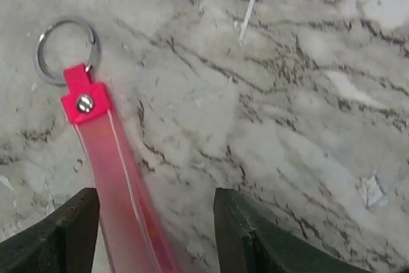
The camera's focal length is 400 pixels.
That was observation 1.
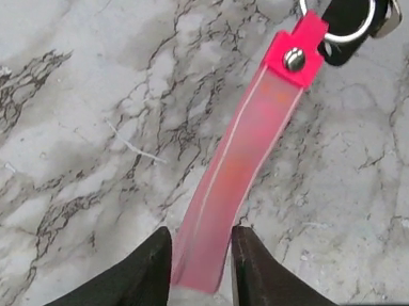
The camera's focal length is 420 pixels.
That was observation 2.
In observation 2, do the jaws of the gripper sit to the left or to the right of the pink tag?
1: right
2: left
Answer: 2
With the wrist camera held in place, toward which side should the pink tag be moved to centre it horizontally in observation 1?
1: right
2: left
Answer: 1
